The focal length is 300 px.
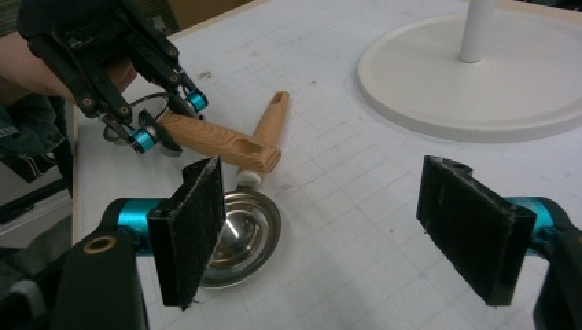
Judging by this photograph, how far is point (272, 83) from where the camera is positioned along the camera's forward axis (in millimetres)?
345

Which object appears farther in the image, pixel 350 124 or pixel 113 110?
pixel 350 124

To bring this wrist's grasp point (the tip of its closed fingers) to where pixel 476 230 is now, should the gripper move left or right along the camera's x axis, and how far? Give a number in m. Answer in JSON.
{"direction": "right", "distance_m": 0.039}

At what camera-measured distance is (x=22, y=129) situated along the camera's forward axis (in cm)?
28.2

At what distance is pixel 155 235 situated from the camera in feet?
0.225

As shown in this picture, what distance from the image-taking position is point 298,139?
10.52 inches

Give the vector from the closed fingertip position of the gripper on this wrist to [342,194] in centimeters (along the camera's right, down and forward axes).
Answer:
(2.8, 1.5, 10.4)

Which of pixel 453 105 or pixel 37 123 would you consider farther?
pixel 37 123

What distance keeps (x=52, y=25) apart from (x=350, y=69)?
0.854 ft

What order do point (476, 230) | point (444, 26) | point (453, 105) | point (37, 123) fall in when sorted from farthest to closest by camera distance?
point (444, 26) > point (37, 123) > point (453, 105) > point (476, 230)

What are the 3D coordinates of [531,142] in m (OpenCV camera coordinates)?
(0.173, -0.016, 0.213)

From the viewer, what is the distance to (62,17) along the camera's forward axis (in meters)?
0.194

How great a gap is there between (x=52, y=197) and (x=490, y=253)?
1703 mm

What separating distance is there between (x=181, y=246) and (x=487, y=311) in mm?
156

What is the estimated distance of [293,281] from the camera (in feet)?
0.591

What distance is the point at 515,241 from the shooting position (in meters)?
0.066

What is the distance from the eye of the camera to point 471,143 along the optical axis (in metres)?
0.223

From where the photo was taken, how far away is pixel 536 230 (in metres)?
0.070

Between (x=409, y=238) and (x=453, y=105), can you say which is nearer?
(x=409, y=238)

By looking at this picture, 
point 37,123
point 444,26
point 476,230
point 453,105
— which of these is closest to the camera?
point 476,230

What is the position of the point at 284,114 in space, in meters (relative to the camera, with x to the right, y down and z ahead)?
(-0.006, -0.047, 0.284)

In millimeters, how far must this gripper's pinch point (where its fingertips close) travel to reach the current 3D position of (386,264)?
94

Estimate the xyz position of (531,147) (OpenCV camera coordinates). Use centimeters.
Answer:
(17.0, -1.2, 20.9)

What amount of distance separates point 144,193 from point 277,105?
14.3cm

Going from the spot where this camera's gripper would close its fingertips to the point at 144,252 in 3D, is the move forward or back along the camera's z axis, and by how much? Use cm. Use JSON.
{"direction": "back", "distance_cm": 3.8}

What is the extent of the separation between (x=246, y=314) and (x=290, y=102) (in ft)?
0.673

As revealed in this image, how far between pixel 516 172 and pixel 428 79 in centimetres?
11.3
